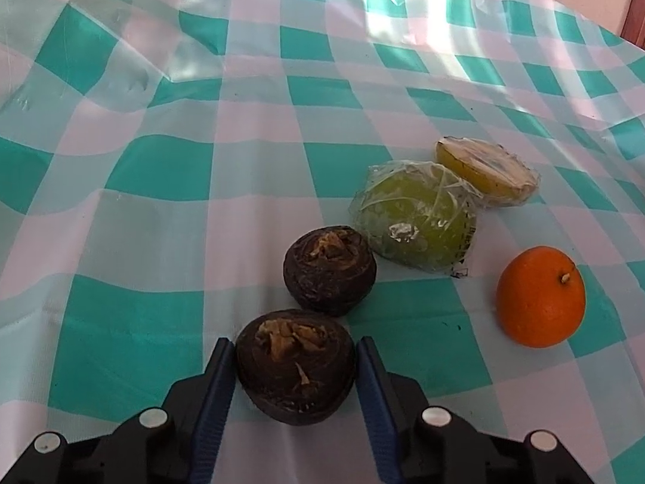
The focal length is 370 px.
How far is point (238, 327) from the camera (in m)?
0.14
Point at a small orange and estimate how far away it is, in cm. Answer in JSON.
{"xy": [542, 298], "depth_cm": 12.2}
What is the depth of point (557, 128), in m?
0.33
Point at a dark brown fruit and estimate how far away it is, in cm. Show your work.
Position in the image: (293, 357)
Edges: (238, 367), (354, 367)
Apparent size = 354 - 238 = 116 px
True size ≈ 3.6 cm
Depth = focal length * true size / apparent size = 370 * 3.6 / 116 = 11.5 cm
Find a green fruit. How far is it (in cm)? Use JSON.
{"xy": [416, 214], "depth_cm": 15.1}
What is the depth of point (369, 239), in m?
0.17
